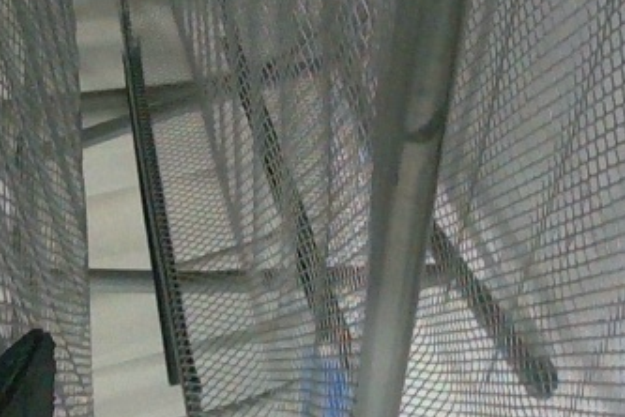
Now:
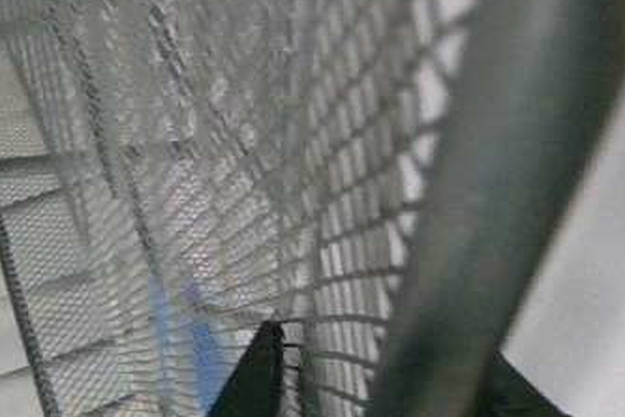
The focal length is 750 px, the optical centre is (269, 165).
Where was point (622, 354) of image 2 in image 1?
out of view
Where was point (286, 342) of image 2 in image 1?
moved
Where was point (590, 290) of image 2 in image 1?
out of view
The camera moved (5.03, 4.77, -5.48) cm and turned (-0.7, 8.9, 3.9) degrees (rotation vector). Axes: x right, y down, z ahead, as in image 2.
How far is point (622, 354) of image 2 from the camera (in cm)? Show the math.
In image 1: out of view, so can't triangulate
Depth by eye ~ 17.3 cm
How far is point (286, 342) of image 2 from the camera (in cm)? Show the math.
In image 1: it moved, so can't triangulate
Depth by eye ~ 10.3 cm
